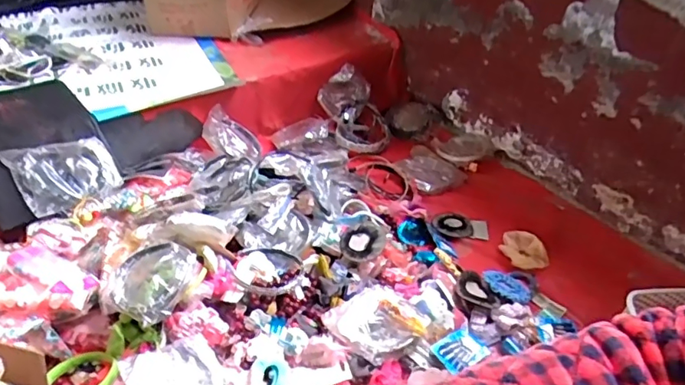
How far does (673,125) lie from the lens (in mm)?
1072

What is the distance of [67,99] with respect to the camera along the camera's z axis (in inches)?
52.56

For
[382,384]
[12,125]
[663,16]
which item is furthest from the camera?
[12,125]

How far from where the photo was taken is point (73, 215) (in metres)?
1.14

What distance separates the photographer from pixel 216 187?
3.913 ft

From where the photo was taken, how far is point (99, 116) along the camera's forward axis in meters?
1.30

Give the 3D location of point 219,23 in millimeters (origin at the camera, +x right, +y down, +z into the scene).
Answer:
(-405, -557, 1735)

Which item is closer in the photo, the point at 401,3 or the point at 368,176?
the point at 368,176

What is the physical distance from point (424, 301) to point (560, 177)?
0.60 metres

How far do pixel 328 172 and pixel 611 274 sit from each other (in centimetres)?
67.5

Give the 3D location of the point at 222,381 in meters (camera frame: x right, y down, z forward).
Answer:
(-0.194, 0.306, 0.854)

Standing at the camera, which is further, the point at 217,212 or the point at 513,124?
the point at 513,124

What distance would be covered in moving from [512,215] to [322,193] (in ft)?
1.59

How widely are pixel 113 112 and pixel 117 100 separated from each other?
0.07 metres

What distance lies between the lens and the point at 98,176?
120.3cm

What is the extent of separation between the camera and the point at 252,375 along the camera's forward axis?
867 mm

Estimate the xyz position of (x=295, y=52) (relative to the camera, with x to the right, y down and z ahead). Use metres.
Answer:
(-0.158, -0.470, 1.769)

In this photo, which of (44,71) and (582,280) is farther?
(44,71)

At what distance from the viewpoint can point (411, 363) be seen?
2.869 feet

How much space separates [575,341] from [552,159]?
1128 millimetres

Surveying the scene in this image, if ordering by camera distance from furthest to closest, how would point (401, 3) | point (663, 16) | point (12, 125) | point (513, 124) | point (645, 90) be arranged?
point (401, 3) > point (513, 124) > point (12, 125) > point (645, 90) > point (663, 16)

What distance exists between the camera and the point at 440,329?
3.040 ft

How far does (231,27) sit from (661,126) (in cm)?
130.2
